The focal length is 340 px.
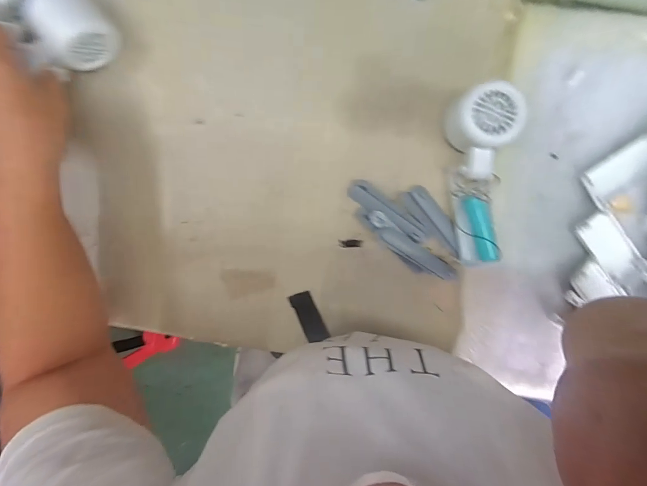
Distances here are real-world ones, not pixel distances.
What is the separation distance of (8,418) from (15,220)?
0.499 ft

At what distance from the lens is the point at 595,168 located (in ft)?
1.122

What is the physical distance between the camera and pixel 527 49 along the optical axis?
333 mm

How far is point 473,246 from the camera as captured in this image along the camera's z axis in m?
0.347

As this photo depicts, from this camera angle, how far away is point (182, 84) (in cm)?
34.6

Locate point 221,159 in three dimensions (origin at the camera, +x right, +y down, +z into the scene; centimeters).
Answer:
(-10.8, -8.8, 36.2)

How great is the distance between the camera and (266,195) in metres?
0.368

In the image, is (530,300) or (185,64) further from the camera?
(530,300)

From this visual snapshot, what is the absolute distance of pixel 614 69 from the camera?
1.069 feet

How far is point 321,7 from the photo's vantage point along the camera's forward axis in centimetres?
32.9

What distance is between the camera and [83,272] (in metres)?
0.315

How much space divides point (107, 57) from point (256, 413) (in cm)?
35.6

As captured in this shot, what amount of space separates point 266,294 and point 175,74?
0.804ft

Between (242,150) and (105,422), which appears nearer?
(105,422)

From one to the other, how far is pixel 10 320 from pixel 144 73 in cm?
25.2

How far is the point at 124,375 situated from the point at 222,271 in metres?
0.132

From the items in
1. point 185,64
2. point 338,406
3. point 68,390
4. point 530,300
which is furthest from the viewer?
point 530,300

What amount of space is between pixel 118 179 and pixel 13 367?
0.624 ft

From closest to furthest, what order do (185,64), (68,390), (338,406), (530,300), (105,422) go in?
1. (338,406)
2. (105,422)
3. (68,390)
4. (185,64)
5. (530,300)

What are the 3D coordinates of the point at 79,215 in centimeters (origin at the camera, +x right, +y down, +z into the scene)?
(-25.9, -2.9, 36.5)

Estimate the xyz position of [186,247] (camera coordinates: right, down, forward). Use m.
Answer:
(-0.149, 0.005, 0.375)

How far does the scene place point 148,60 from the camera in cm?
34.1

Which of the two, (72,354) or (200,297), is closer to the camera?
(72,354)
